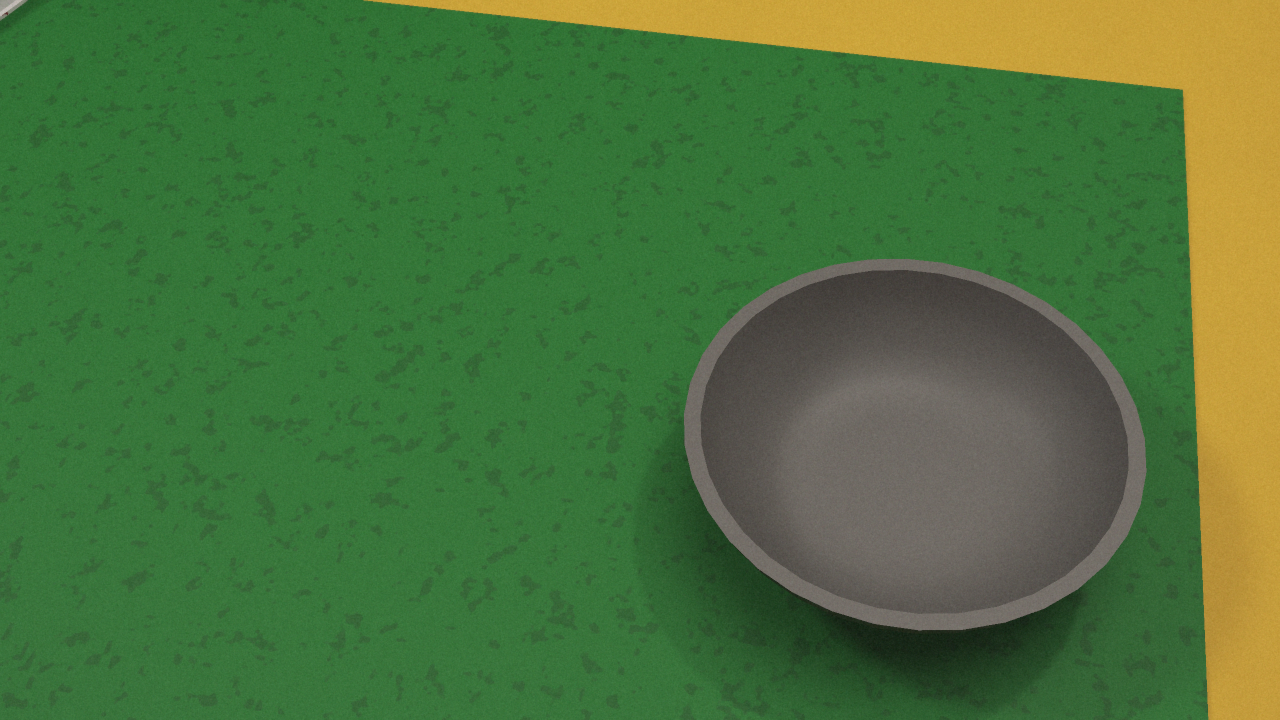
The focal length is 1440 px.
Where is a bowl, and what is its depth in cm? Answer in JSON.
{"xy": [914, 445], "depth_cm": 27.8}
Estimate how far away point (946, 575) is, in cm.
26.0
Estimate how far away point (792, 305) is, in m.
0.28
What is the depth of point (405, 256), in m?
0.32
